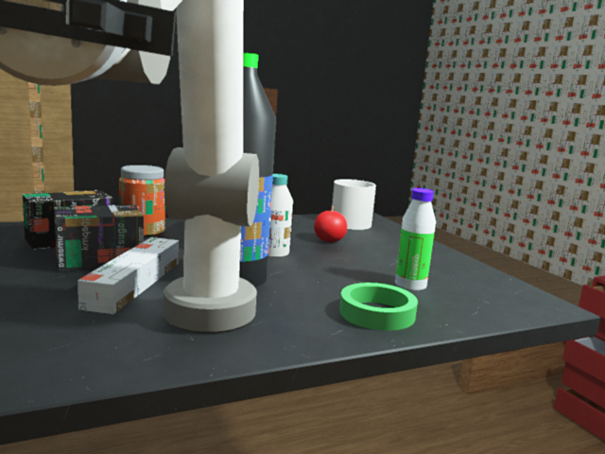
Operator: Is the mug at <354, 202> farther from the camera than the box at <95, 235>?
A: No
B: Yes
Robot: B: Yes
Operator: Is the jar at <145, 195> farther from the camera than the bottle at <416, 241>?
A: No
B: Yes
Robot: B: Yes
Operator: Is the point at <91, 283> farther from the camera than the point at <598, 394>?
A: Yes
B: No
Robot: B: No
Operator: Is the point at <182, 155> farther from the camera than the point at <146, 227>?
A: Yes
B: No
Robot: B: No
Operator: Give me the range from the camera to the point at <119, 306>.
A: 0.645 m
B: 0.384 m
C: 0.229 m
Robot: A: 0.645 m
